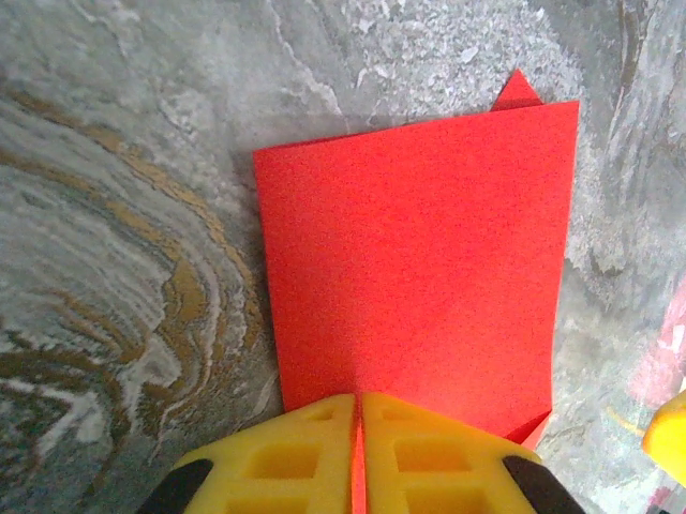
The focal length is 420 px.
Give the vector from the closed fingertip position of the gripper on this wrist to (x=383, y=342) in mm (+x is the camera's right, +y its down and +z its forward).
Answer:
(6, -16, 1)

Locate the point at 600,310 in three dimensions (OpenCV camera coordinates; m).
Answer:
(0.107, 0.022, 0.177)

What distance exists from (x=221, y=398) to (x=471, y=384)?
0.076 meters

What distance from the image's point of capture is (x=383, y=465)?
0.201ft

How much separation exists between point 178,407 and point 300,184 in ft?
0.138

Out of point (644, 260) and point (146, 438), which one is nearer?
point (146, 438)

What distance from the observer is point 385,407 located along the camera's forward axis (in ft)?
0.266

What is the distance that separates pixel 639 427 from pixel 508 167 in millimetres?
255

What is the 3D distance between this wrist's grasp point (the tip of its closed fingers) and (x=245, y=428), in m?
0.026

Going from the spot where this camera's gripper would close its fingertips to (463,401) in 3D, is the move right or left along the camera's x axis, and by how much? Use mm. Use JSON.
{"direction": "right", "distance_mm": 32}

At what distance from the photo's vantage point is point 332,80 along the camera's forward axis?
0.072 m

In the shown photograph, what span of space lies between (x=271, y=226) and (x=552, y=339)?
0.393 feet

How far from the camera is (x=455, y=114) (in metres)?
0.093

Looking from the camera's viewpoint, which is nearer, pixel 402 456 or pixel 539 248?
pixel 402 456

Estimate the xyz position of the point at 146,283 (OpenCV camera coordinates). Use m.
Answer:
(-0.029, 0.004, 0.061)

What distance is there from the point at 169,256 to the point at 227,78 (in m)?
0.028

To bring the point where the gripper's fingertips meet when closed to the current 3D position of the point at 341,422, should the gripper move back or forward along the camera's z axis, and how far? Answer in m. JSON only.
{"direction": "back", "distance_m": 0.018}

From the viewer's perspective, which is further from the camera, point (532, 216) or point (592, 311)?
point (592, 311)

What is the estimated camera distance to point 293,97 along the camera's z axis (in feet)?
0.225

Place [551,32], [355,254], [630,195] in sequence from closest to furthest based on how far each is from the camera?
1. [355,254]
2. [551,32]
3. [630,195]

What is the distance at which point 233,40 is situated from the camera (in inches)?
2.38

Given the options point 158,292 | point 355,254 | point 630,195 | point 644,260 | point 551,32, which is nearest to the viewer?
point 158,292

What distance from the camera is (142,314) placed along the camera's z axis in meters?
0.061

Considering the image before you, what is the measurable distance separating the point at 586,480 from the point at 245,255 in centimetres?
24.2

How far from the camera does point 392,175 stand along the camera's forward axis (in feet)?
0.276

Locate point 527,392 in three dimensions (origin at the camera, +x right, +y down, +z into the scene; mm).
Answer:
(63, 47, 146)

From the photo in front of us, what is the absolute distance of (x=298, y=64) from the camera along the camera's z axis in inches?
2.67
